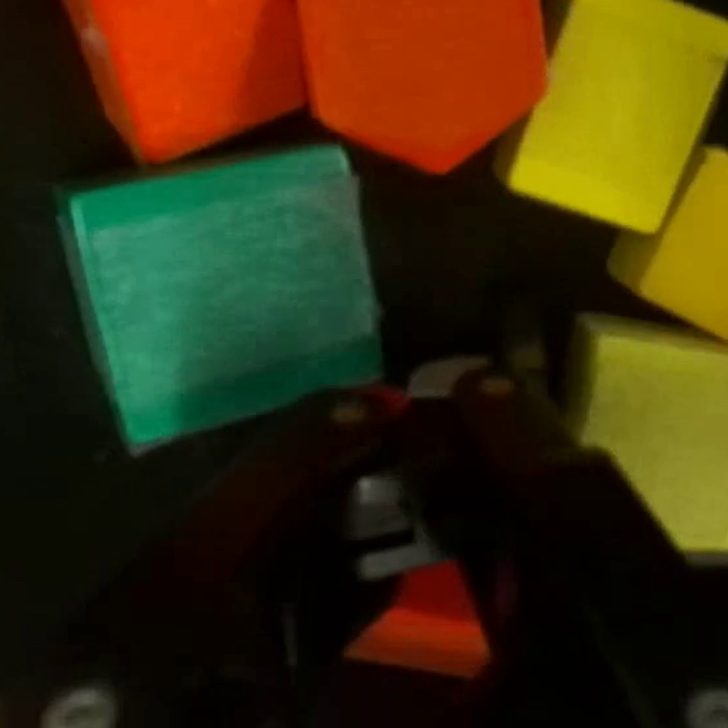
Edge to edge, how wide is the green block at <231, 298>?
0.04 m

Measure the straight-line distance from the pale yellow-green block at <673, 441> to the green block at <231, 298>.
0.07 m

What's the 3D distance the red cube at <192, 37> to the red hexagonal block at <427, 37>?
0.03 m

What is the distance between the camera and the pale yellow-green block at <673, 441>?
0.16 m

